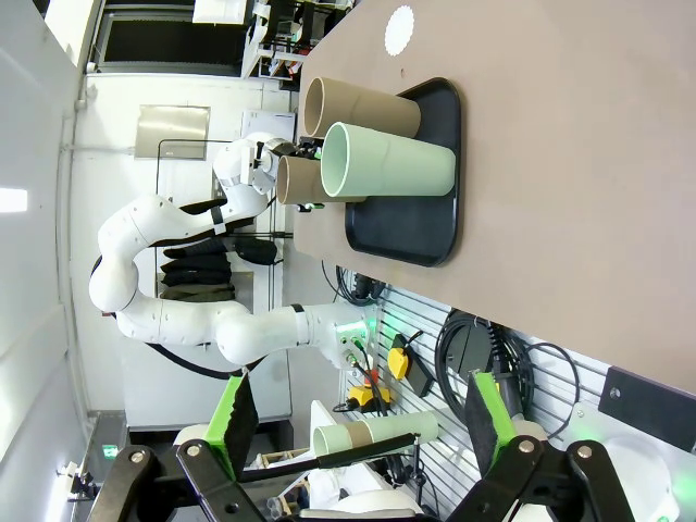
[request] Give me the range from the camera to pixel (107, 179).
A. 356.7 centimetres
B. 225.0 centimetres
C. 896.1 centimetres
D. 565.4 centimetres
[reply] A
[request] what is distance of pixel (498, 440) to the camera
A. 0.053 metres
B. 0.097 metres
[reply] B
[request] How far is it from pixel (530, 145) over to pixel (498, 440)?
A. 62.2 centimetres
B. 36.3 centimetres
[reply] B
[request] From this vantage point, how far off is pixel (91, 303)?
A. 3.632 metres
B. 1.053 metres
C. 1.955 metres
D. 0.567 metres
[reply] A
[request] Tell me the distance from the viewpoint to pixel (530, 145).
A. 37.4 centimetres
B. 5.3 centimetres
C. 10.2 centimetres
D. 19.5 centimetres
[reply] A
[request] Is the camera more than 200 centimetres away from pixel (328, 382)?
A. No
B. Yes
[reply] B
